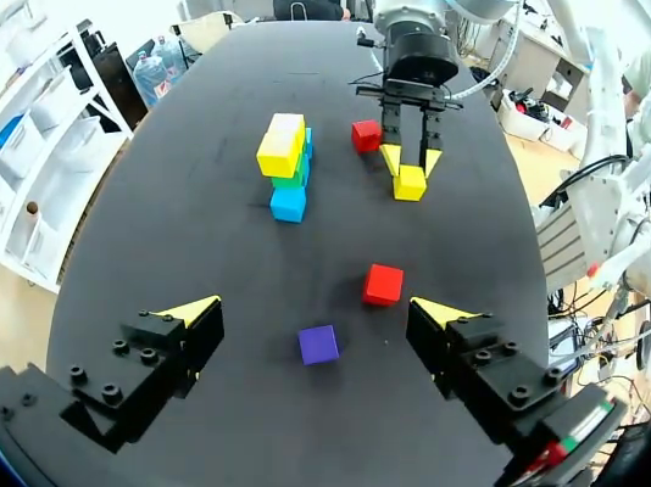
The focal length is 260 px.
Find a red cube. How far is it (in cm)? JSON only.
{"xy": [366, 135], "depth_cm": 31.3}
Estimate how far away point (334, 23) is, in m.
0.624
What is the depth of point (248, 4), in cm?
231.7
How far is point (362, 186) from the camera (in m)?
0.308
